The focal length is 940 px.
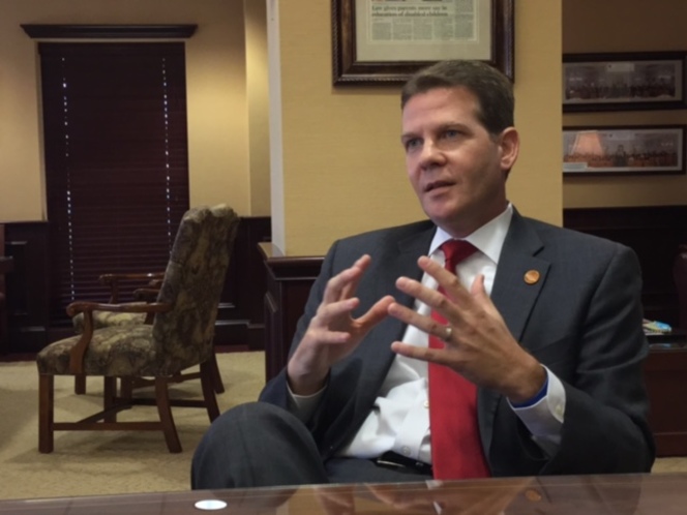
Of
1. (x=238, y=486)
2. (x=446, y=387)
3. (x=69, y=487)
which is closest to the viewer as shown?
(x=238, y=486)

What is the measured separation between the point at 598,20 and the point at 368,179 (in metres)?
4.52

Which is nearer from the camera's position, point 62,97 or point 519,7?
point 519,7

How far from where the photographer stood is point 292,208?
2934 mm

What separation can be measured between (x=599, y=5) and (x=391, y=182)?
14.8ft

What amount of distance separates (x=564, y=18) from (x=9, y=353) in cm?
475

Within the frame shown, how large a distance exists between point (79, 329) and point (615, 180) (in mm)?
4000

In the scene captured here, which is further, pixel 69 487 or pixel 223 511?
pixel 69 487

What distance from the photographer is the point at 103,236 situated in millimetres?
7176

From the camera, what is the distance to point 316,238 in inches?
116

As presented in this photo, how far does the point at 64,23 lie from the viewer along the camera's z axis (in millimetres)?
6965

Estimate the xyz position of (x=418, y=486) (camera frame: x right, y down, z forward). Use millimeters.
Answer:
(94, 288, 1187)

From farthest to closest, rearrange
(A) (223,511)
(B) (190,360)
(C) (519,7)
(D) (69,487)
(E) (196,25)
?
1. (E) (196,25)
2. (B) (190,360)
3. (D) (69,487)
4. (C) (519,7)
5. (A) (223,511)

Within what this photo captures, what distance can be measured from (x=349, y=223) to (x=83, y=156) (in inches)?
183

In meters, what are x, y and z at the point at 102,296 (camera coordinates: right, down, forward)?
(-1.84, 0.30, 7.22)

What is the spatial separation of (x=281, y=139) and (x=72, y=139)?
460cm

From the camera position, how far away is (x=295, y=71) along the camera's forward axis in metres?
2.92

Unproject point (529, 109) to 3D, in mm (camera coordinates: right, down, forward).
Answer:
(591, -472, 3002)

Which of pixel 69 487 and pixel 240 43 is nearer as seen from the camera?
pixel 69 487

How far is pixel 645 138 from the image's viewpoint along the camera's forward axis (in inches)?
271

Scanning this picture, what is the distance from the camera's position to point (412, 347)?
4.40 feet

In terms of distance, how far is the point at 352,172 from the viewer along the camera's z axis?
295 cm

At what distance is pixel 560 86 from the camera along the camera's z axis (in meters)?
3.02
